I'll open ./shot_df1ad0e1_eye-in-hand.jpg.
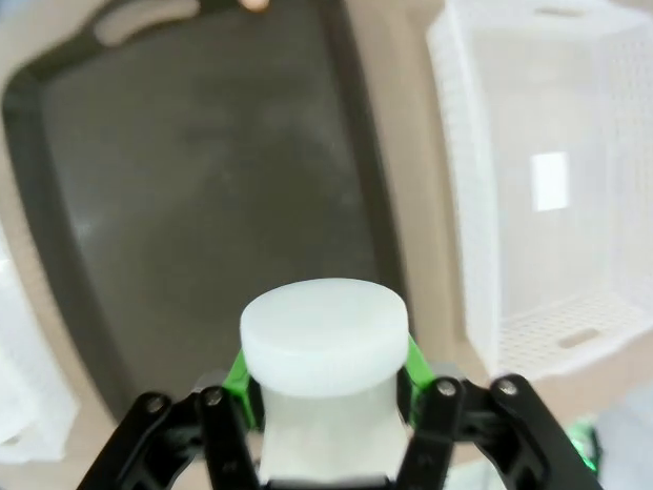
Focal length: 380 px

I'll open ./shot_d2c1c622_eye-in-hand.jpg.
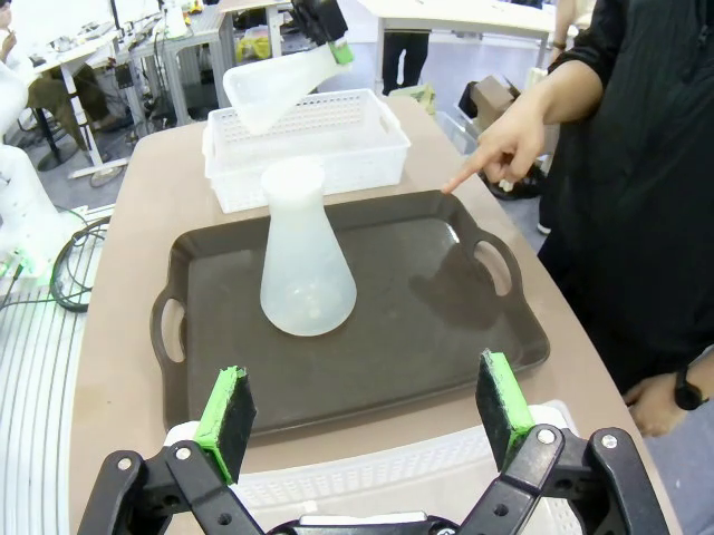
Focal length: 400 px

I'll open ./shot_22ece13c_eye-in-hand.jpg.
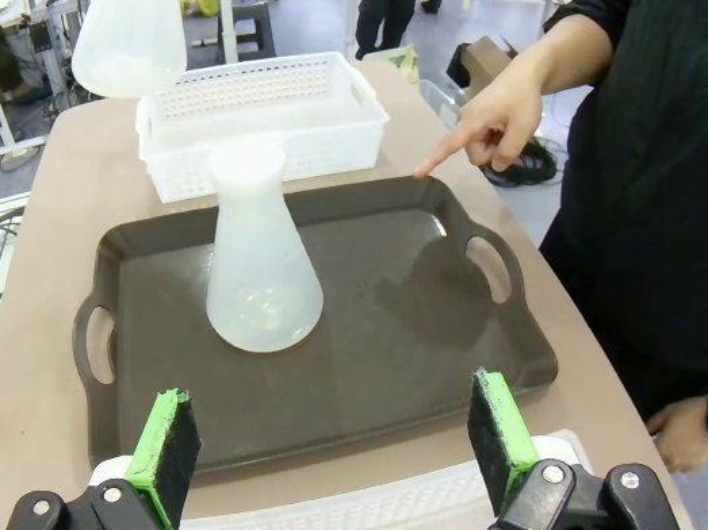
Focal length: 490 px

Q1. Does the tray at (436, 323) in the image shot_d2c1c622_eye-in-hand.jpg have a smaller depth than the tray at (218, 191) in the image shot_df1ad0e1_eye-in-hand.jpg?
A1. Nope

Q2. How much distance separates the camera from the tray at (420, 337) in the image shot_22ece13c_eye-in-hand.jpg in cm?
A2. ~43.5 centimetres

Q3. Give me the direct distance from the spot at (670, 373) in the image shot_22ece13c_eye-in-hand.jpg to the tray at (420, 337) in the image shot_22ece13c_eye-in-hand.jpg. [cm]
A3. ~31.1 centimetres

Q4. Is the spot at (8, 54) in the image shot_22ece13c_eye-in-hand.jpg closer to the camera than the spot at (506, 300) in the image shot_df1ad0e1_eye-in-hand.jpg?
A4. Nope

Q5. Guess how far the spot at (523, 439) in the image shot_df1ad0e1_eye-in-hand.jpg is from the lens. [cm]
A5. ~8.5 centimetres

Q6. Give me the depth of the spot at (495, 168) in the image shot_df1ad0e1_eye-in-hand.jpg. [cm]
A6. ~29.3 centimetres

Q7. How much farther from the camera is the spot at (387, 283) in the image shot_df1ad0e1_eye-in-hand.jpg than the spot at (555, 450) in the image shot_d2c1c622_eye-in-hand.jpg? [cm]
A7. 21.6 centimetres

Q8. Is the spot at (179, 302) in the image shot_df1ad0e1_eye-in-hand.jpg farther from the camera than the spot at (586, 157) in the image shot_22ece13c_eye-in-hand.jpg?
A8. Nope

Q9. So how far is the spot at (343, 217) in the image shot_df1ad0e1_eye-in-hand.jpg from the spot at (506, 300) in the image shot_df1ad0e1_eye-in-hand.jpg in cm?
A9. ~17.7 centimetres

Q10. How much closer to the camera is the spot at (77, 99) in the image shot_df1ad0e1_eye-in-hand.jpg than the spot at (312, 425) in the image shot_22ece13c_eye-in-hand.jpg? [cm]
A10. 13.2 centimetres

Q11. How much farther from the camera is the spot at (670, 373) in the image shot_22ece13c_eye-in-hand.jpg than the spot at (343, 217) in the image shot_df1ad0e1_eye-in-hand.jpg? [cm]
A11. 18.2 centimetres

